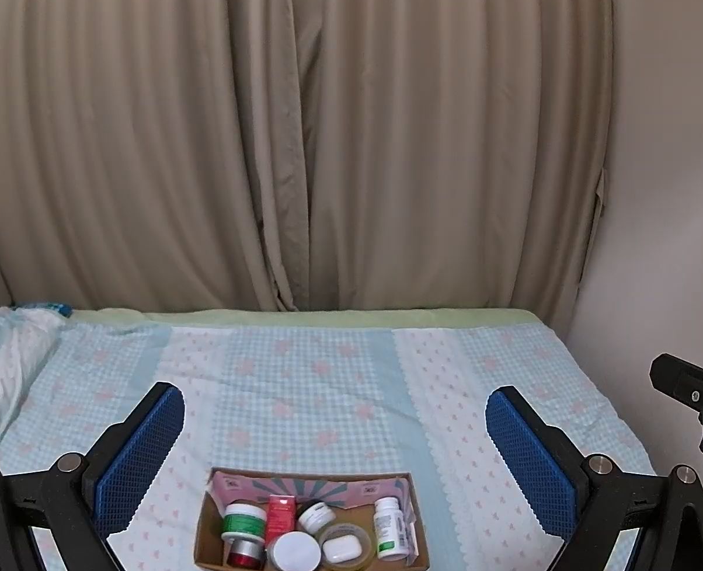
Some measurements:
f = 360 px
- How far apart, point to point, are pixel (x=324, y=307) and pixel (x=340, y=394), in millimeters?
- Estimated: 347 millimeters.
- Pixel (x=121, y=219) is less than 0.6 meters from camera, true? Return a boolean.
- false
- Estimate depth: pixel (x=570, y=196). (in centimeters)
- It's 91.5 centimeters away.
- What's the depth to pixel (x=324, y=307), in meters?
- Looks like 1.092 meters.
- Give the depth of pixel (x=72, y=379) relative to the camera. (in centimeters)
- It's roughly 71.5 centimeters from the lens.
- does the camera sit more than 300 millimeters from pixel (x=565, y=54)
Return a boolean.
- true
